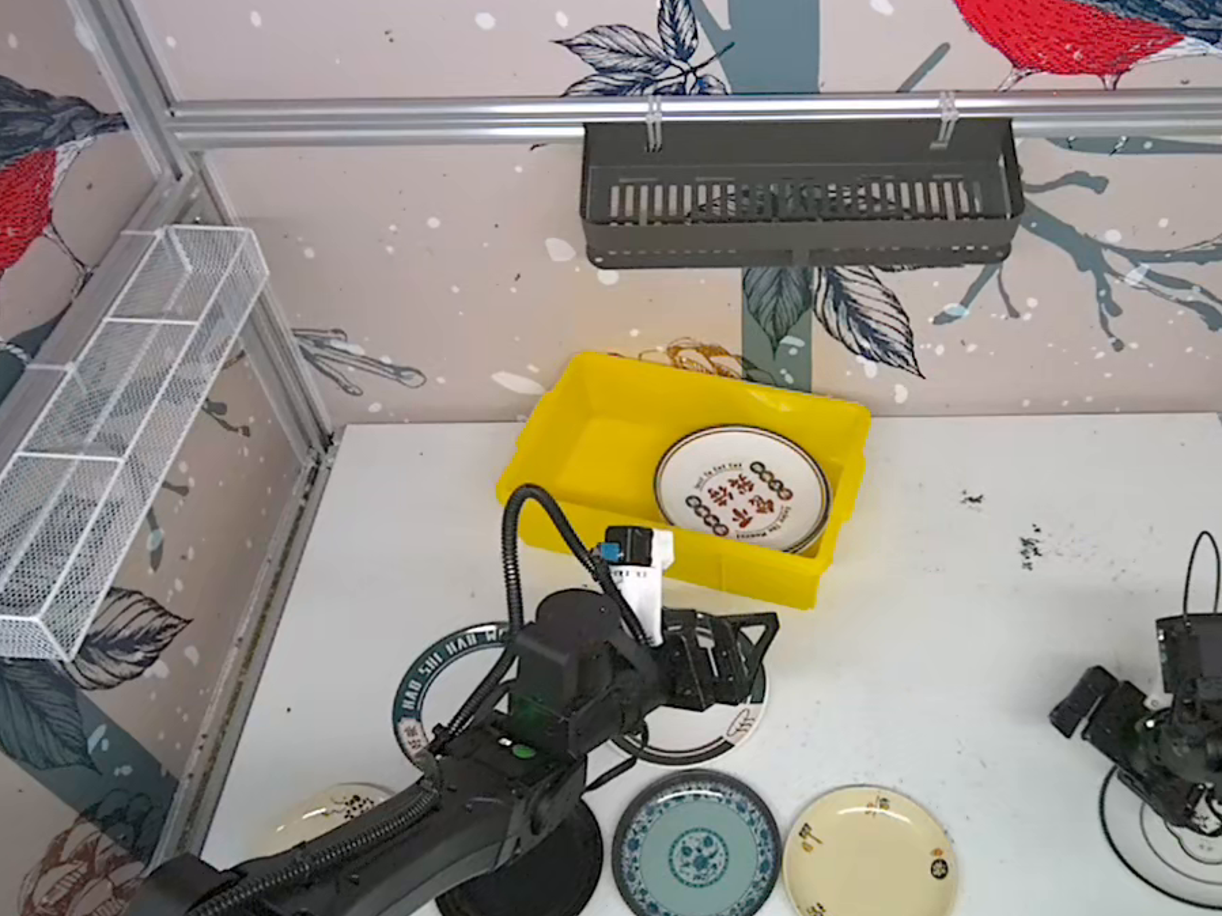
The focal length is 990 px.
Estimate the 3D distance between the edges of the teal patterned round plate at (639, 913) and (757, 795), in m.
0.15
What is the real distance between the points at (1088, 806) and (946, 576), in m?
0.29
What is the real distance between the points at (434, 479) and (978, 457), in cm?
67.6
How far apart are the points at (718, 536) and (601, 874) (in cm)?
38.4
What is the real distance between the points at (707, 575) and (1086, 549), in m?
0.43
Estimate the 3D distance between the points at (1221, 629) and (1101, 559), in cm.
37.9
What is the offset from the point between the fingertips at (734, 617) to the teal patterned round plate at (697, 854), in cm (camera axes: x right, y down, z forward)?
-3.3, 21.8, 4.6
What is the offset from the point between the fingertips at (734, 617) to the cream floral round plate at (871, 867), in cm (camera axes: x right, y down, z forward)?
12.2, 22.5, 3.2
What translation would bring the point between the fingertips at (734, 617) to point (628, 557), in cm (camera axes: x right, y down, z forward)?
-8.0, -5.5, -9.2
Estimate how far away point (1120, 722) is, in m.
0.84
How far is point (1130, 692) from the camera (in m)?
0.85
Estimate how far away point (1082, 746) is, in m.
0.96
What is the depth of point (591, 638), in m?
0.65
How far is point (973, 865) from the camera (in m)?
0.88
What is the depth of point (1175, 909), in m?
0.83
